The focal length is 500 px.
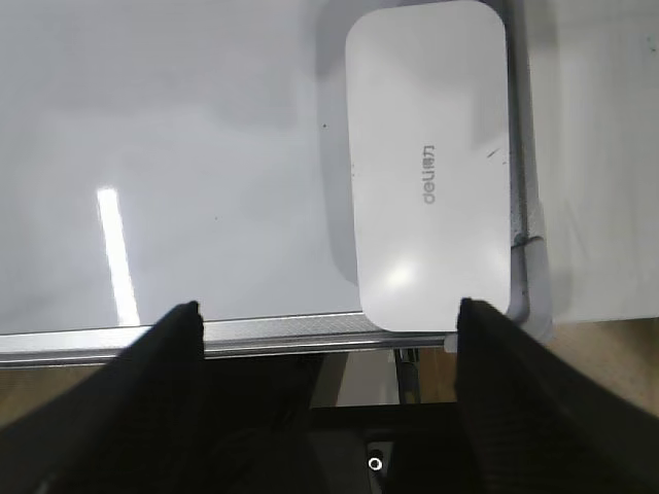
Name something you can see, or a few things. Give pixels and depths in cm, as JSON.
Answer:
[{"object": "board", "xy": [205, 154], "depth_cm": 25.6}, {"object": "eraser", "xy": [428, 166], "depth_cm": 20.8}]

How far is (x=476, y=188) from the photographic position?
0.676ft

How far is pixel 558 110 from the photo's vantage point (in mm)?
229

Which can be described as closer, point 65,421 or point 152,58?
point 65,421

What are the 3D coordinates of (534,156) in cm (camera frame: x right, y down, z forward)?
(9.3, -3.3, 23.4)

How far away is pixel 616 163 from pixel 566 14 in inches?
2.72

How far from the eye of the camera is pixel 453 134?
0.206 m

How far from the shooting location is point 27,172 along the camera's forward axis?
0.273 m

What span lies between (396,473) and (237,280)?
121mm

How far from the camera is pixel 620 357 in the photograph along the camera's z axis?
251 mm

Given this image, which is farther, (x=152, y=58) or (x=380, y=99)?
(x=152, y=58)

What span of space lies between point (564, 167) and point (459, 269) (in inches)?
2.88

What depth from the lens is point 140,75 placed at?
0.837 feet

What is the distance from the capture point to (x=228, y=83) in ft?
0.817

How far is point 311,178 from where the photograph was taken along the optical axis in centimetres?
24.9

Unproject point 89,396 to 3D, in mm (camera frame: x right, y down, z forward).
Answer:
(-38, 26, 79)

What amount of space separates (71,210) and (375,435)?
20.2 centimetres

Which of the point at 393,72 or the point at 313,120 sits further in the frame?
the point at 313,120
